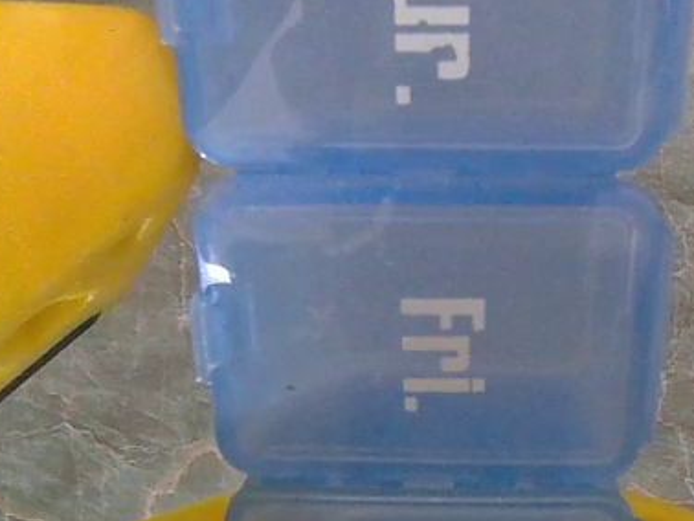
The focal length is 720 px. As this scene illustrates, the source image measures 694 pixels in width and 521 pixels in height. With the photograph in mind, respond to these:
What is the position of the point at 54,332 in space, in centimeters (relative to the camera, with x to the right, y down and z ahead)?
(-3.4, 0.8, 8.9)

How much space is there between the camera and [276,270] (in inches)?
2.50

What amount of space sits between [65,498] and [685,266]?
0.713ft

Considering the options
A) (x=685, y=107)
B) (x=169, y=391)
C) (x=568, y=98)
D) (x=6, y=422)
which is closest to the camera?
(x=568, y=98)

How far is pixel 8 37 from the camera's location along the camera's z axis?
7.0cm

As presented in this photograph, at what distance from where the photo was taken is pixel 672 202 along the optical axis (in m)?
0.172

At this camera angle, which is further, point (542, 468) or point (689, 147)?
point (689, 147)

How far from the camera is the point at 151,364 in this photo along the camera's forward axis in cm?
24.2

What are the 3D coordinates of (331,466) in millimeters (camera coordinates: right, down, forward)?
(-1, 19, 68)

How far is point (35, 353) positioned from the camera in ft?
0.294

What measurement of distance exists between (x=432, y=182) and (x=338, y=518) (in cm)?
3.3

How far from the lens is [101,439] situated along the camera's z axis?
0.253 metres

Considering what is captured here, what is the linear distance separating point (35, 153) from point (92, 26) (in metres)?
0.013

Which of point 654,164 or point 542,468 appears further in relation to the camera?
point 654,164

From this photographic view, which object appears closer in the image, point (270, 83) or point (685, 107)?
point (270, 83)

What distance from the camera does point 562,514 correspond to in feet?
0.212

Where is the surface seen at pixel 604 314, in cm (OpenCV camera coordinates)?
(2.2, 0.5, 5.8)

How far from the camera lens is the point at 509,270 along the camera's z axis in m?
0.059

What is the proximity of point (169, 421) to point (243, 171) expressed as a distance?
0.635 feet

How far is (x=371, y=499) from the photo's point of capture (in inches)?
2.67

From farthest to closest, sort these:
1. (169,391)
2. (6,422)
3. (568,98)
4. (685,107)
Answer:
(6,422) → (169,391) → (685,107) → (568,98)

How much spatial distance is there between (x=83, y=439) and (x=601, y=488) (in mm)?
225

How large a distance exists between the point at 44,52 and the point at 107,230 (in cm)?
1.7
